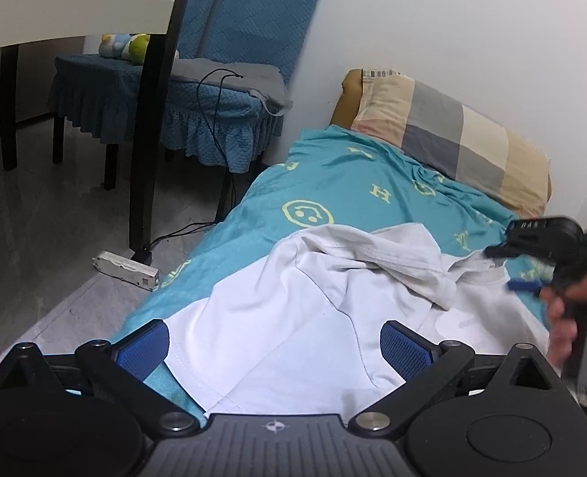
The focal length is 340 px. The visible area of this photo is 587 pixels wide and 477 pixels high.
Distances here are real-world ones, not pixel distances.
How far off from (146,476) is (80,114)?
3.940 ft

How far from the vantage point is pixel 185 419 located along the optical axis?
0.193 feet

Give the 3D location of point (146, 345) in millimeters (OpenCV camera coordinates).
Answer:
(-53, 39, 109)

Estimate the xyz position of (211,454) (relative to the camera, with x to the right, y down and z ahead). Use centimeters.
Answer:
(-1.4, 3.8, 4.9)

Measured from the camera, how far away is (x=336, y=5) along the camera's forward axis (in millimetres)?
1019

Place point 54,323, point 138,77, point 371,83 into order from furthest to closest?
point 371,83 > point 138,77 > point 54,323

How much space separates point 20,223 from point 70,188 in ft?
0.804

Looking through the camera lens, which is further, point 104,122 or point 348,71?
point 348,71

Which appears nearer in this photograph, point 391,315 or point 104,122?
point 391,315

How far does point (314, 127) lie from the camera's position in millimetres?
1255

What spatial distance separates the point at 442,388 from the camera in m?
0.072

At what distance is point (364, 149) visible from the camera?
2.636 ft

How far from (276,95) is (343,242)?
0.735m

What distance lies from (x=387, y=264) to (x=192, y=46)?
1148 mm

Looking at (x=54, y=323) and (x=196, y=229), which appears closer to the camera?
(x=54, y=323)

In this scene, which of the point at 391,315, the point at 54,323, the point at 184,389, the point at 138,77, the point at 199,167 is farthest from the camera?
the point at 199,167

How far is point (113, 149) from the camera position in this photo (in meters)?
0.987

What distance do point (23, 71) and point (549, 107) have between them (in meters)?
2.193

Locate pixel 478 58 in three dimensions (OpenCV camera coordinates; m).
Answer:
(0.670, -0.643, 0.950)

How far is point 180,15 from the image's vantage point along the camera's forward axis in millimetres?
546

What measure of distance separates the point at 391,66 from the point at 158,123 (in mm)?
843

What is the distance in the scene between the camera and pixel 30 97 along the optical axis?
3.737ft

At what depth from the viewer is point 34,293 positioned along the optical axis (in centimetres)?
63.8
